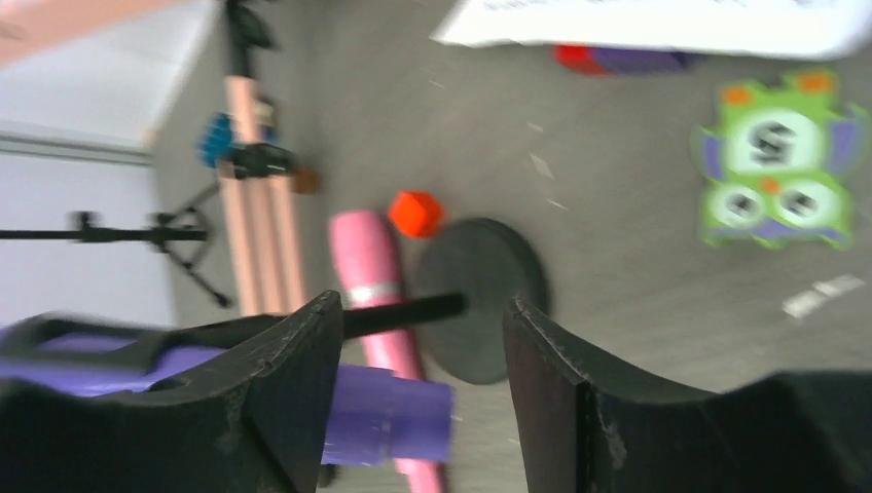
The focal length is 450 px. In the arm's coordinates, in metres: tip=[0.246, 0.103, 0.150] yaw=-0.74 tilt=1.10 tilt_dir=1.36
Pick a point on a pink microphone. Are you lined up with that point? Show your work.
Pink microphone: at (361, 241)
Going straight down, the gripper lands at: (599, 284)
Gap right in the image ≈ -0.168 m
Gap up in the image ≈ 0.025 m
Image right, in the arm's axes = (cos(yaw), sin(yaw)) = (cos(-0.74), sin(-0.74)) = (0.738, -0.674)
Image up, in the arm's axes = (-sin(yaw), cos(yaw)) = (0.674, 0.738)
Move = gap right × image right + gap up × image up = -0.168 × (0.738, -0.674) + 0.025 × (0.674, 0.738) = (-0.107, 0.132) m
New position = tip + move = (0.246, 0.103) + (-0.107, 0.132) = (0.139, 0.235) m
Length of the move = √((-0.107)² + 0.132²) = 0.170 m
Lined up (within 0.02 m)? 0.170 ≥ 0.02, so no
